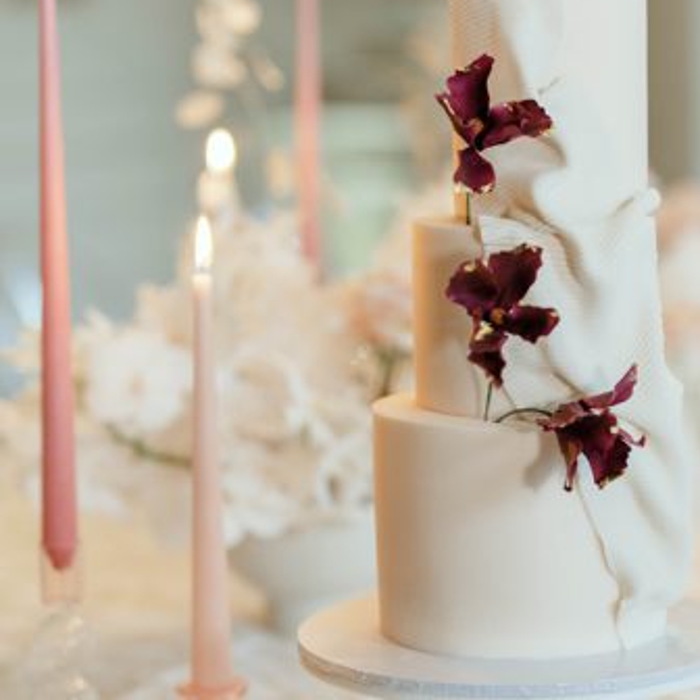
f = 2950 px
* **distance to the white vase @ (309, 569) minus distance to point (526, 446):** 38cm
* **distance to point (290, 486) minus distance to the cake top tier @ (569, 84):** 33cm
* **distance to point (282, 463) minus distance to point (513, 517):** 34cm
